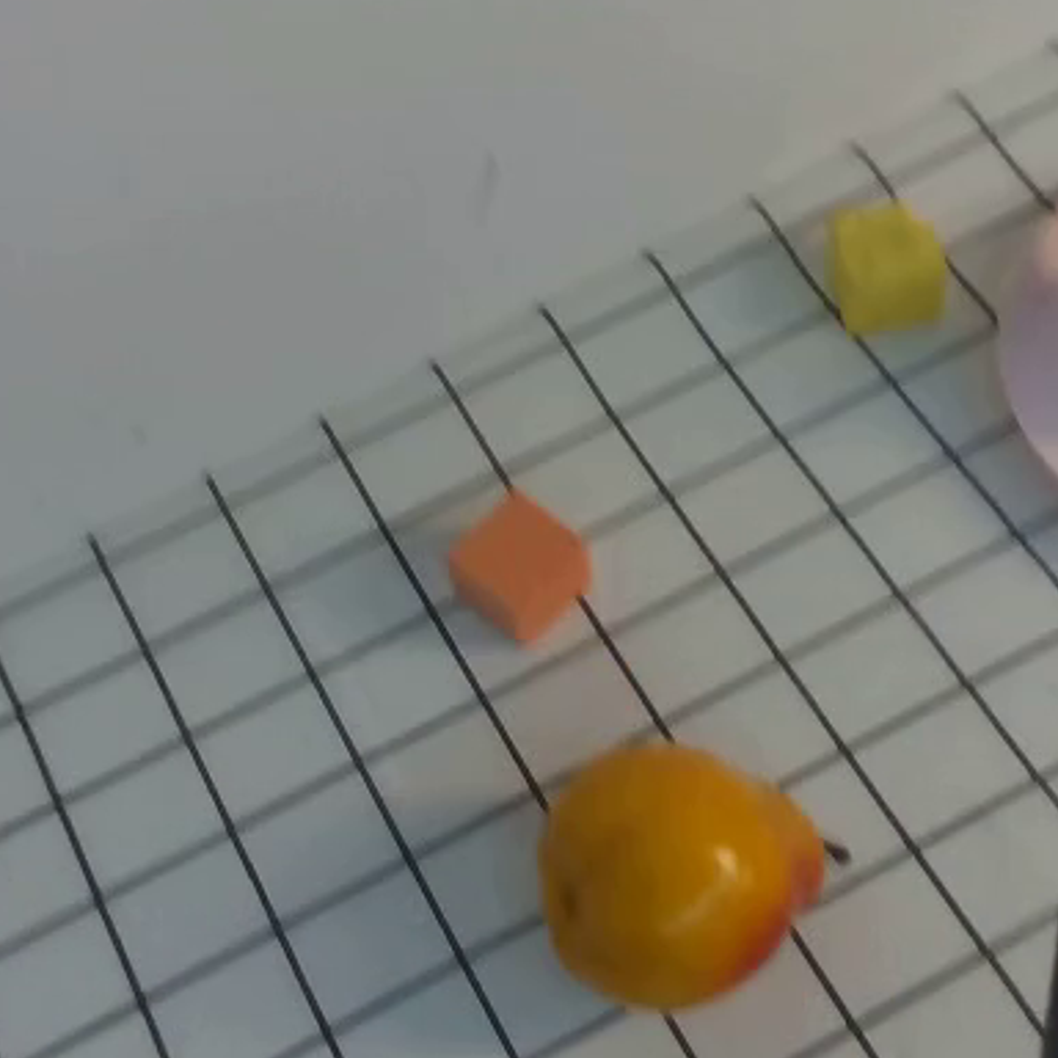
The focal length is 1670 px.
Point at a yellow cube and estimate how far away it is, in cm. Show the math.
Position in the image: (888, 268)
Edge pixels: (876, 204), (897, 327)
Span in pixels = sqrt((897 - 876)^2 + (327 - 204)^2) = 125 px
True span: about 4.5 cm
Depth = focal length * true span / span in pixels = 1670 * 4.5 / 125 = 60.1 cm
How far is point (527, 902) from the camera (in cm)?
54.0
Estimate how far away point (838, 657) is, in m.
0.567
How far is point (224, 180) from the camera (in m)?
0.519
